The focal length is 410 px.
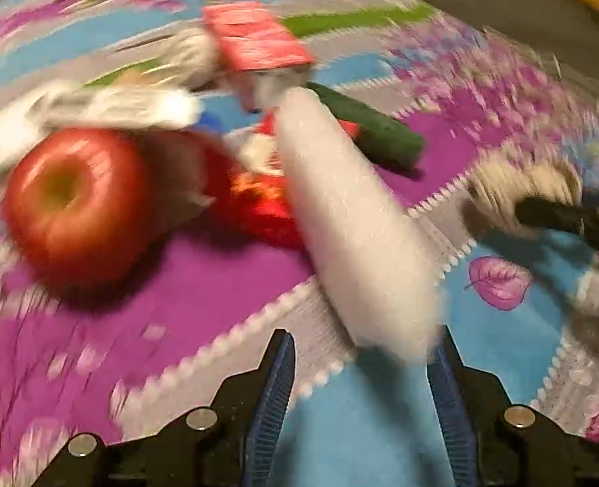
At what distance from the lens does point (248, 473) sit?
66 millimetres

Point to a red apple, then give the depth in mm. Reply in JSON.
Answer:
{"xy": [78, 201], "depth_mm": 142}

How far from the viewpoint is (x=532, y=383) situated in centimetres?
15.6

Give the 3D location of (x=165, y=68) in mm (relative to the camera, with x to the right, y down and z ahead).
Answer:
(-96, -119, 254)

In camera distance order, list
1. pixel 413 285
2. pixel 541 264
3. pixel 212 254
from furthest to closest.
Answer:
1. pixel 541 264
2. pixel 212 254
3. pixel 413 285

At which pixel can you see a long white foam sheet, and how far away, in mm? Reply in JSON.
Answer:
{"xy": [346, 216], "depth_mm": 149}

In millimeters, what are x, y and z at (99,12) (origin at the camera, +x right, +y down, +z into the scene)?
(-217, -234, 339)

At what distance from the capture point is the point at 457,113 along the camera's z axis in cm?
30.3

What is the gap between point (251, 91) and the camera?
0.825 feet

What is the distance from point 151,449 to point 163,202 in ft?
0.422

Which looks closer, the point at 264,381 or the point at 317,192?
the point at 264,381

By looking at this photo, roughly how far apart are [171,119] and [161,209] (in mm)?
43

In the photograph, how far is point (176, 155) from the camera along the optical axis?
168 mm

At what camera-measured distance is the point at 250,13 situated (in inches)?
11.63

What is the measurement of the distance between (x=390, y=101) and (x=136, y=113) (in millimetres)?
204

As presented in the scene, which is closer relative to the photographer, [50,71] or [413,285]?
[413,285]

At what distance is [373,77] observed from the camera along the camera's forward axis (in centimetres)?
31.5

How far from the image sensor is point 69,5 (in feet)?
1.142

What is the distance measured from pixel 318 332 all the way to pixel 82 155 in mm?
120
